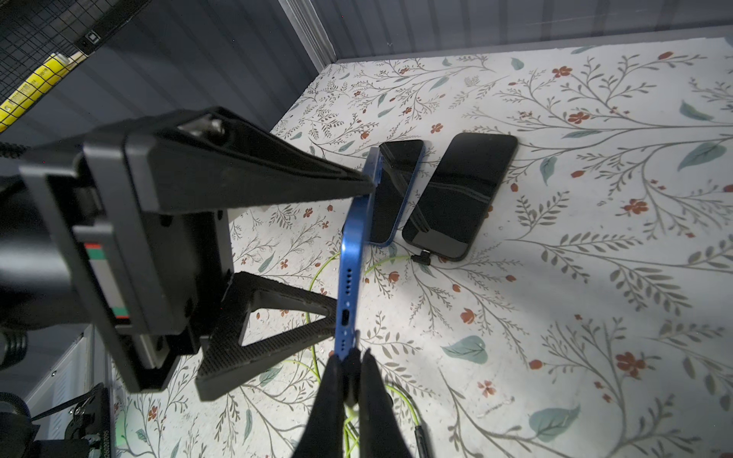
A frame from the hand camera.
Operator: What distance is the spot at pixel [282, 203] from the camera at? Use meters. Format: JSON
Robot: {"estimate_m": 0.091}
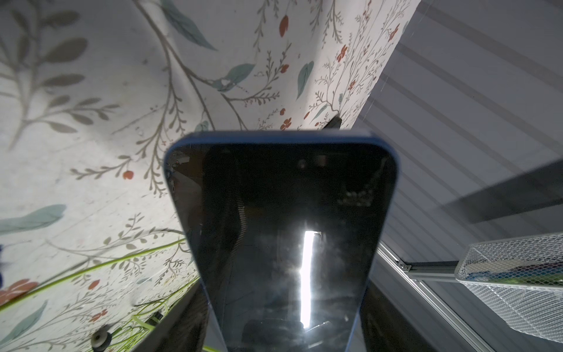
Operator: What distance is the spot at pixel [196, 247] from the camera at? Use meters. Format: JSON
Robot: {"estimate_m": 0.075}
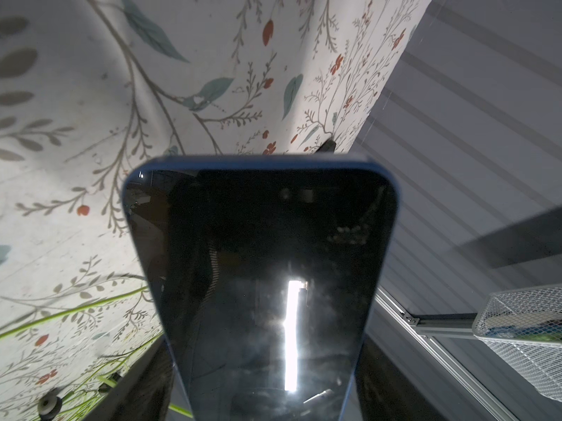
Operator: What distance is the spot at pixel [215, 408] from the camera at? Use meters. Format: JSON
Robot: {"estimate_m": 0.101}
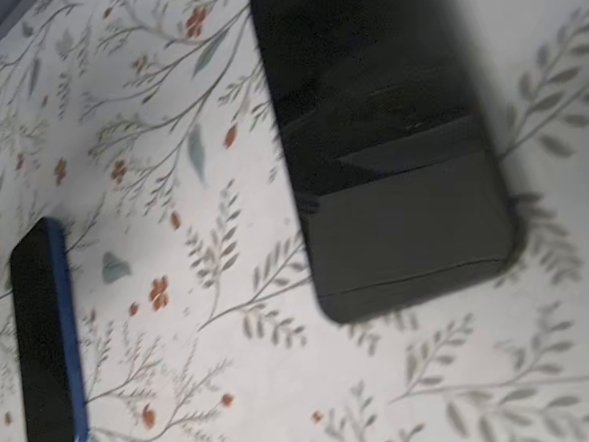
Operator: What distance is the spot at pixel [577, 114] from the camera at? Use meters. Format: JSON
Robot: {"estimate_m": 0.168}
